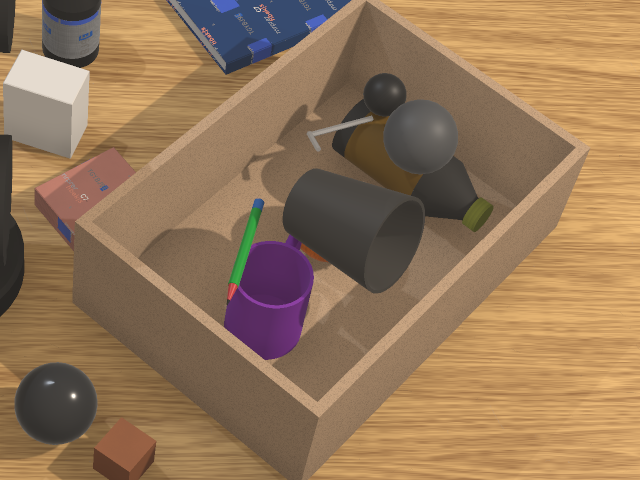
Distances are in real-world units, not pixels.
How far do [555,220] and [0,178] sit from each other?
1.728 feet

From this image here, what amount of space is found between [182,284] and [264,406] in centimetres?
18.9

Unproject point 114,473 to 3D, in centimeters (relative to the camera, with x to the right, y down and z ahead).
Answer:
(-16.5, 18.8, 132.9)

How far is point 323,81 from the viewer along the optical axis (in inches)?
61.79

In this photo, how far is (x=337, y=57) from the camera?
1560 millimetres

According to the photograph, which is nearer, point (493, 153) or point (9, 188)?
point (9, 188)

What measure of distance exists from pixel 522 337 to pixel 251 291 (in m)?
0.247

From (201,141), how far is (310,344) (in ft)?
0.657

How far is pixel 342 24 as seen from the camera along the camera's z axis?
4.984 ft

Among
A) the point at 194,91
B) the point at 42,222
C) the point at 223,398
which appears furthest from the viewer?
the point at 194,91

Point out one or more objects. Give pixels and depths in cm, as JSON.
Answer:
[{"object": "hex key", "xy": [335, 128], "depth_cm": 150.8}, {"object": "pen", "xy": [244, 247], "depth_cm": 138.1}]

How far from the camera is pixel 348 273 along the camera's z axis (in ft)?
4.473

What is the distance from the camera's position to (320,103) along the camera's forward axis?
62.96 inches

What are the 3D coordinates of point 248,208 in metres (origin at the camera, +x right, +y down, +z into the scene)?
(-0.066, -0.029, 1.519)

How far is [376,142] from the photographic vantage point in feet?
4.970

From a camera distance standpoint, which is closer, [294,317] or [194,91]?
[294,317]

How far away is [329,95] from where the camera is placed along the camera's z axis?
160.6 cm

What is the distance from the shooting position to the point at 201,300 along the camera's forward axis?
4.767 feet
